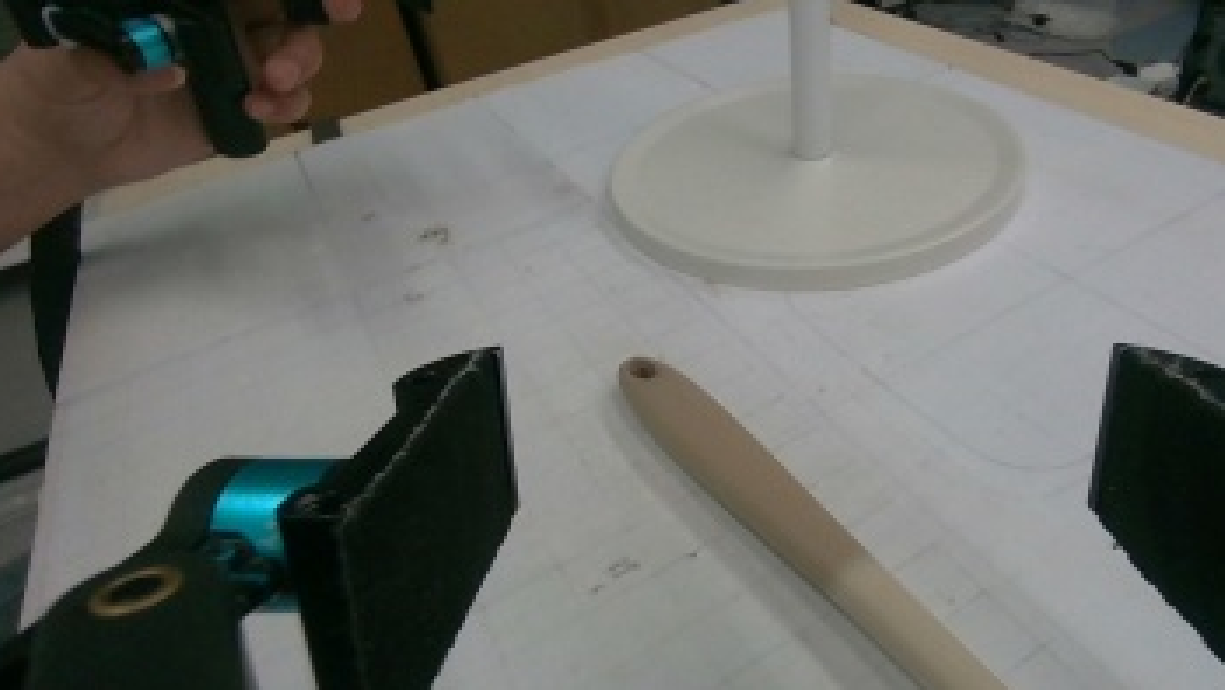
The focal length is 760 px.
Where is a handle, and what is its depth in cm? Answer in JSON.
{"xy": [712, 446], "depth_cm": 23.8}
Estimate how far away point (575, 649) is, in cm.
20.5
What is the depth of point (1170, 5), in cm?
229.9
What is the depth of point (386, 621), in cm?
6.9
